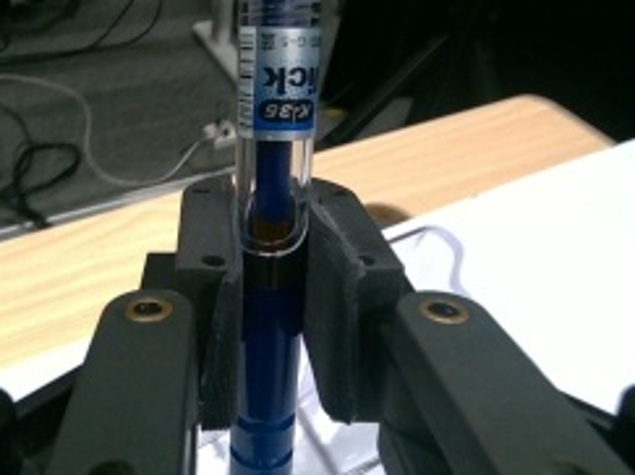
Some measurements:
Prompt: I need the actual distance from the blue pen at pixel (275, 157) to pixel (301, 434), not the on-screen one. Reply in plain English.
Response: distance from the blue pen at pixel (275, 157) to pixel (301, 434) is roughly 7.4 inches

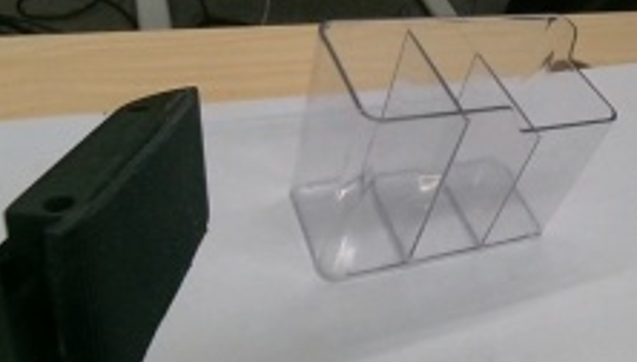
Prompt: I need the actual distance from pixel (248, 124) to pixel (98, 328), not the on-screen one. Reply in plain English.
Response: distance from pixel (248, 124) to pixel (98, 328) is roughly 11.1 inches

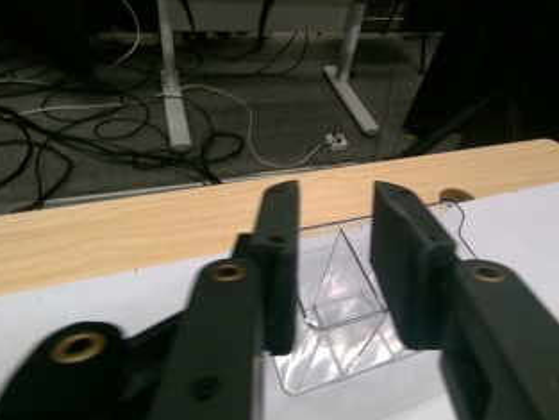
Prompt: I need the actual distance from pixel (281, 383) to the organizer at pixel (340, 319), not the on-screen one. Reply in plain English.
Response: distance from pixel (281, 383) to the organizer at pixel (340, 319) is roughly 2.6 inches

